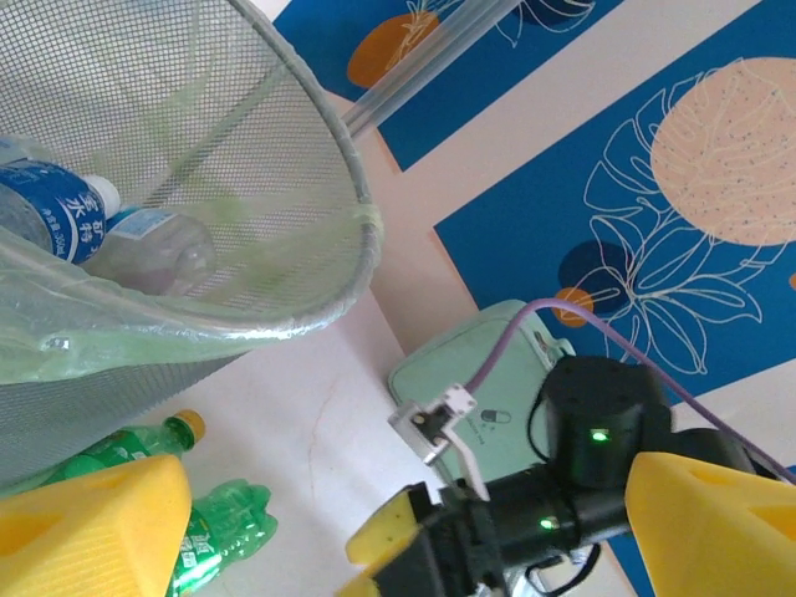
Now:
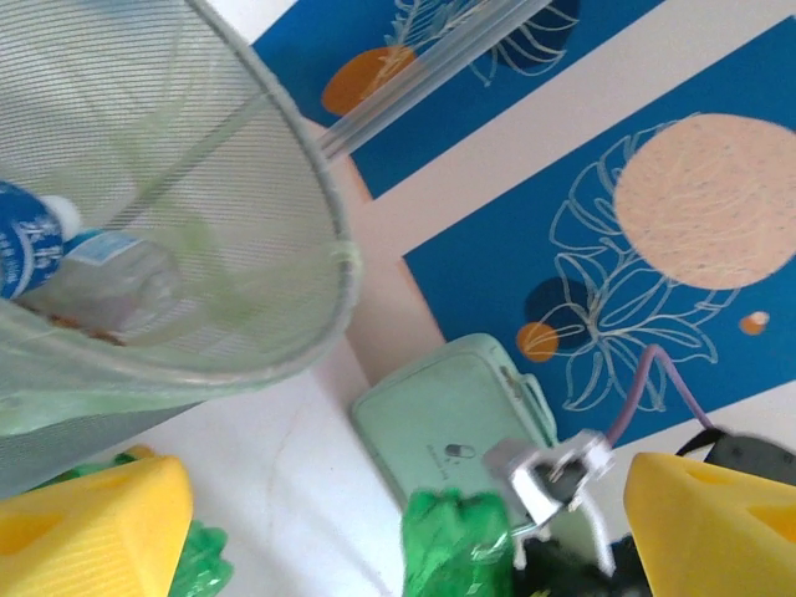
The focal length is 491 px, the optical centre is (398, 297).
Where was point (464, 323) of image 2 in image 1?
[498, 292]
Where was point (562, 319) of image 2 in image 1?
[598, 282]
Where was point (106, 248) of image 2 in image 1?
[144, 223]
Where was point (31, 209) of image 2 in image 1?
[74, 187]
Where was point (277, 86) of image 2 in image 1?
[296, 56]
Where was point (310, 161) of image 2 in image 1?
[330, 128]
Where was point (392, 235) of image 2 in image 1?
[422, 206]
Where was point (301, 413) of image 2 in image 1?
[338, 382]
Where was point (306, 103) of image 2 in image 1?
[331, 77]
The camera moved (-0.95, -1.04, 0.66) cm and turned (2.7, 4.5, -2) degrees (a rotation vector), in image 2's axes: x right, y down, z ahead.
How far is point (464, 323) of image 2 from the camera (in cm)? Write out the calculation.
Same point in image 1: (498, 292)
Lens distortion: small
Without the rotation = (498, 292) rotated by (-2.7, -4.5, 2) degrees = (458, 318)
Disparity in x = 458 - 464 = -6 px, too small to triangulate
Depth by eye ≈ 79.9 cm
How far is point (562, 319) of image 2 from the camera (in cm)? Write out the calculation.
Same point in image 1: (598, 282)
Lens distortion: small
Without the rotation = (598, 282) rotated by (-2.7, -4.5, 2) degrees = (554, 311)
Disparity in x = 554 - 562 = -8 px, too small to triangulate
Depth by eye ≈ 73.9 cm
